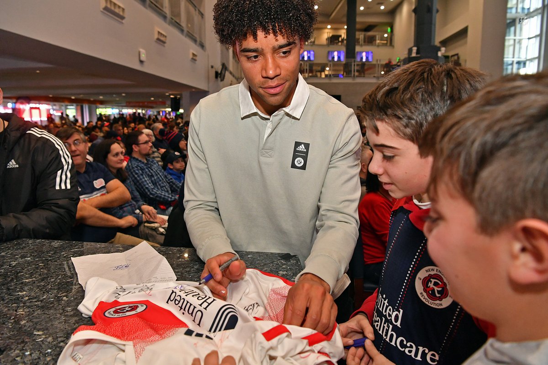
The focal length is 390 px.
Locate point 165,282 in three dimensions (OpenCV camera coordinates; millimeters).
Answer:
(-296, 273, 1060)

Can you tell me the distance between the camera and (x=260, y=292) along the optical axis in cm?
106

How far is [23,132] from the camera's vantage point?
75.2 inches

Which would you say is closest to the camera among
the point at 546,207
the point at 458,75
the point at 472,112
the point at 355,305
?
the point at 546,207

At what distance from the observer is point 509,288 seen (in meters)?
0.52

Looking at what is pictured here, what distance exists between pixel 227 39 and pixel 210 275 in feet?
3.14

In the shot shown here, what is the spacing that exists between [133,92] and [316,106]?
58.3ft

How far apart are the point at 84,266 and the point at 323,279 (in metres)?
0.77

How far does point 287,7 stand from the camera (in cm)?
145

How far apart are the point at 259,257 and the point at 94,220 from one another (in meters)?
2.20

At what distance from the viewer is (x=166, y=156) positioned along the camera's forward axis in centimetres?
558

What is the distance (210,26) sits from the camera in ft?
53.2

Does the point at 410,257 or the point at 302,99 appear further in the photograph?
the point at 302,99

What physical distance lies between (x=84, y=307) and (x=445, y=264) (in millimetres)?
862

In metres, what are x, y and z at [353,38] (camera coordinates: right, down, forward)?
(4.76, -8.66, 23.31)

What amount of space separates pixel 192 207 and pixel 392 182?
0.80m

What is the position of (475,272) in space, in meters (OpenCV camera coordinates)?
(0.28, 0.13, 0.55)

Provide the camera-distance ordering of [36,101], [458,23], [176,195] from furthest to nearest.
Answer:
[36,101] > [458,23] > [176,195]

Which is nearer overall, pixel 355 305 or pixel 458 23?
pixel 355 305

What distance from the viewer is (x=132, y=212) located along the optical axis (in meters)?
3.85

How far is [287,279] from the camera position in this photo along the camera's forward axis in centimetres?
118

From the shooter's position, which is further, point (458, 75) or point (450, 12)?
point (450, 12)

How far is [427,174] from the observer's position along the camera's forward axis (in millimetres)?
1052
